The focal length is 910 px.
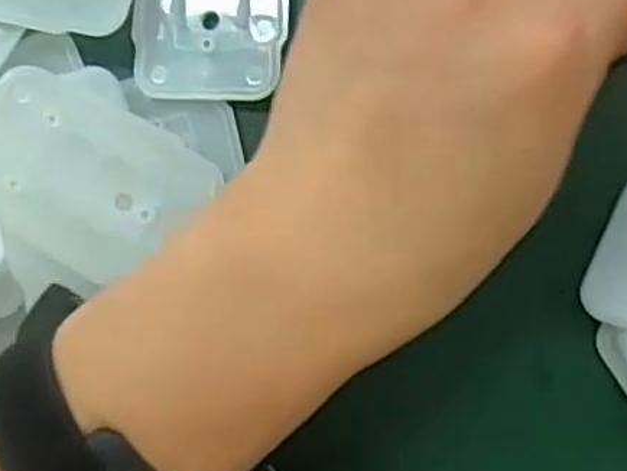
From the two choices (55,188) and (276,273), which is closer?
(276,273)

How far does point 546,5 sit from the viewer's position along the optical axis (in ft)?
0.593

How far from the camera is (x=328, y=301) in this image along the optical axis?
19.3 centimetres

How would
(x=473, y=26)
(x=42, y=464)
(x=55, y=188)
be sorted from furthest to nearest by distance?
(x=55, y=188) → (x=42, y=464) → (x=473, y=26)

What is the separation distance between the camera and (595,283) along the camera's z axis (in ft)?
0.771

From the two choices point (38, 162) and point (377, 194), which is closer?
point (377, 194)

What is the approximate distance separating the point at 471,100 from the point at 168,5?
0.112 m

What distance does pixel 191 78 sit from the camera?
258 millimetres

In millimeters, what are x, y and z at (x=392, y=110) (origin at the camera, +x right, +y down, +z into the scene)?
(16, -26, 188)

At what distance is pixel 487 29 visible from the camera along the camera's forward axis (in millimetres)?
181

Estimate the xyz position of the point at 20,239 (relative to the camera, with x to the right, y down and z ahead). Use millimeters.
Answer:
(-81, 1, 248)

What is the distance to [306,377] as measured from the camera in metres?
0.197

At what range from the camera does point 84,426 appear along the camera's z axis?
0.199 metres

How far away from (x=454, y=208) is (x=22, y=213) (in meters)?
0.123

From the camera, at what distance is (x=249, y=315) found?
0.194 meters

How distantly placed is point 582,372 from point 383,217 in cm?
9.0

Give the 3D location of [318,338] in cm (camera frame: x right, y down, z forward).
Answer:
(0.1, 2.2, 19.5)

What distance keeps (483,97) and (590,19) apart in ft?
0.087

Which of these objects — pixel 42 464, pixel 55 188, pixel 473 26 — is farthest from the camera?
pixel 55 188

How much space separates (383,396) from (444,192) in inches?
3.14

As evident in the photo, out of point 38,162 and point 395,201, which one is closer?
point 395,201

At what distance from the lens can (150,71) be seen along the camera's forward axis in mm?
260
